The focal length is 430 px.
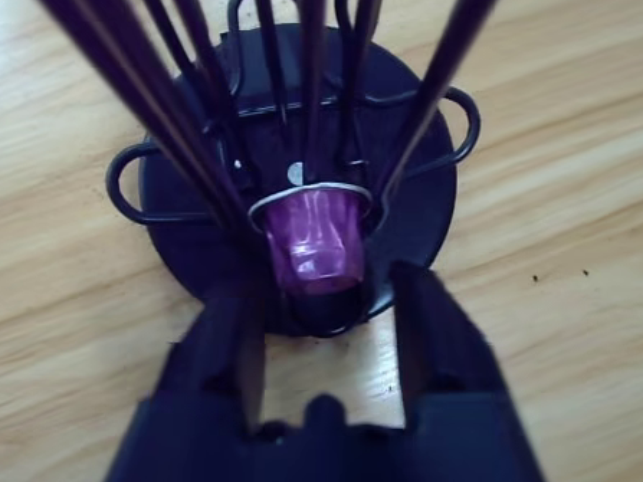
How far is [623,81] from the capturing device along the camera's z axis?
0.564ft

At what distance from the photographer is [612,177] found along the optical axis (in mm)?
164

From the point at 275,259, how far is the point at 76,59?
0.117 meters

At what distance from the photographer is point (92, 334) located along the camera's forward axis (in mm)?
149

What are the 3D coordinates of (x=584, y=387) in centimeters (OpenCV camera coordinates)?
(9.6, 5.3, 14.9)

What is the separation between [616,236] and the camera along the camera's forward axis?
0.160m

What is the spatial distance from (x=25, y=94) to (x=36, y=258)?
0.062 metres

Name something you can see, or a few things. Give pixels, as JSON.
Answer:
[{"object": "capsule rack", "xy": [297, 174]}]

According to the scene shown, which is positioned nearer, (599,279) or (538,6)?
(599,279)

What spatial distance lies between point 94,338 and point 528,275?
15.9 cm

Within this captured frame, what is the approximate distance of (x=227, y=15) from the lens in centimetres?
16.6

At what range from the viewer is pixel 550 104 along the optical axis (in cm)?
16.9

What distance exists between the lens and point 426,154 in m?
0.159

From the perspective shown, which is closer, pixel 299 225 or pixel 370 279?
pixel 299 225

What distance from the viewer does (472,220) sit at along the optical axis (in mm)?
160

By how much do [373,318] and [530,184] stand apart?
7.7 centimetres

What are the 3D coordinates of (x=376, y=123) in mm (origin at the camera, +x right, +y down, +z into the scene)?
(20, -42, 161)
